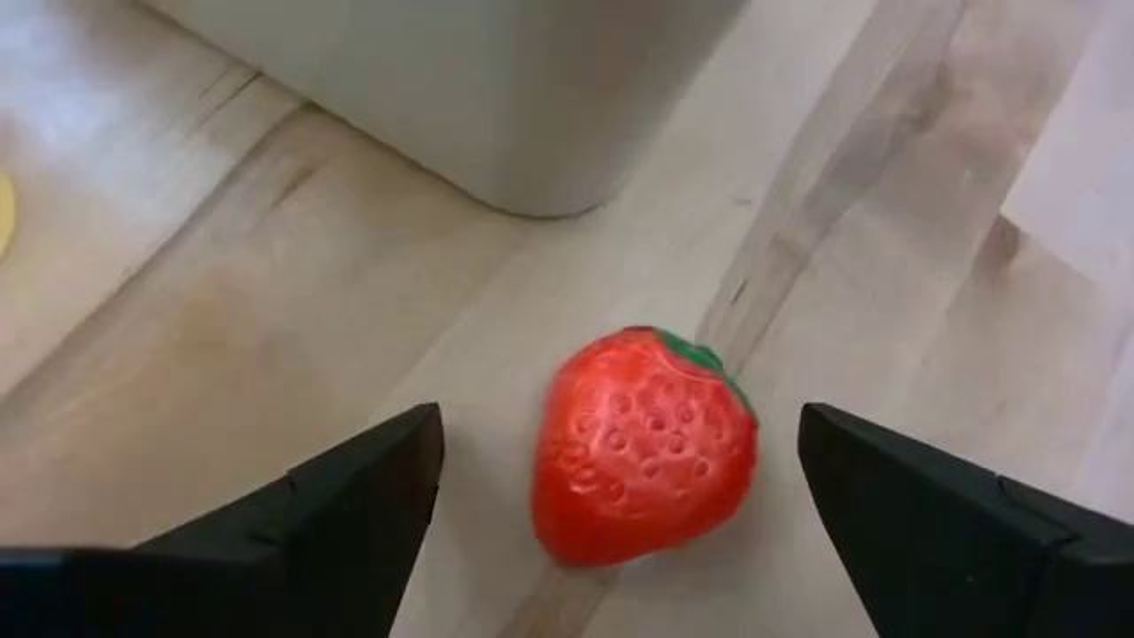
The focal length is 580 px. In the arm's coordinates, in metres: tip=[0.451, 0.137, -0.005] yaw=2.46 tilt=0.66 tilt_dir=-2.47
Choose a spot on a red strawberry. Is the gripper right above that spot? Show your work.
Red strawberry: pixel (642, 442)
Where the gripper would land: (624, 424)
Gap right in the image ≈ -0.001 m
Gap up in the image ≈ -0.005 m
Image right, in the arm's axes = (cos(yaw), sin(yaw)) = (cos(2.46), sin(2.46)) = (-0.777, 0.630)
Image up, in the arm's axes = (-sin(yaw), cos(yaw)) = (-0.630, -0.777)
Move = gap right × image right + gap up × image up = -0.001 × (-0.777, 0.630) + (-0.005) × (-0.630, -0.777) = (0.004, 0.003) m
New position = tip + move = (0.451, 0.137) + (0.004, 0.003) = (0.455, 0.140) m
Distance to move = √(0.004² + 0.003²) = 0.005 m
Lined up (within 0.02 m)? 0.005 < 0.02, so yes
